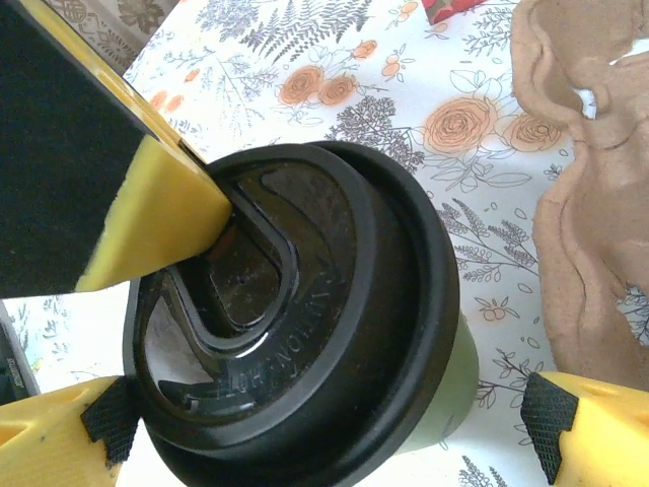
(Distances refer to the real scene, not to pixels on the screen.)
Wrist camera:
Prompt: How much is the distance from point 45,438 to point 31,112?
Response: 53 mm

Prompt: How far does point 80,175 lie from the point of view of this shot?
Response: 68 mm

Prompt: Need depth of point 31,112 from the camera.
Response: 61 mm

Prompt: I'd like the distance from the camera to point 214,470.
Response: 83 mm

Prompt: depth check: point 45,438 vs point 235,307, which is farther
Response: Point 235,307

Prompt: What distance is point 489,307 from the camera at?
Response: 175 mm

Prompt: Point 269,358 closer than 120 mm to the lens? Yes or no?
Response: Yes

